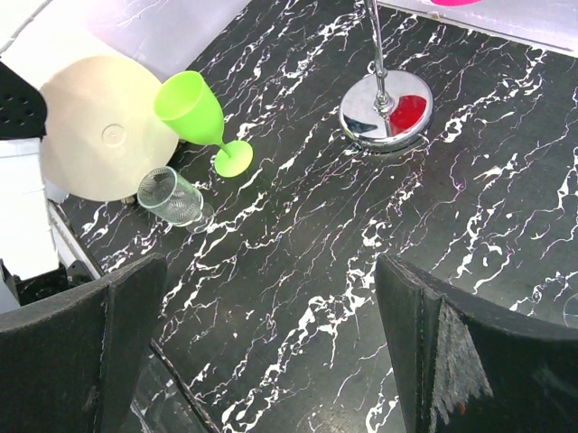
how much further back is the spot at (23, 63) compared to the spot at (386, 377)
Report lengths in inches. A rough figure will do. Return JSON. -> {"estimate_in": 3}
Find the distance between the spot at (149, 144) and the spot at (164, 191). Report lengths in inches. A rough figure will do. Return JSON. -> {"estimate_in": 5}
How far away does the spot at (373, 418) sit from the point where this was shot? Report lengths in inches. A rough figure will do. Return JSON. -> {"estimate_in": 16}
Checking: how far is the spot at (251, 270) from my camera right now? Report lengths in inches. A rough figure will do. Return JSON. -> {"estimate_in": 21}
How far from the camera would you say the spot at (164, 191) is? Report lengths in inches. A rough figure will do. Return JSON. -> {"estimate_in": 21}
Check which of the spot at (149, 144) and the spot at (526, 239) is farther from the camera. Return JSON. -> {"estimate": "spot at (149, 144)"}
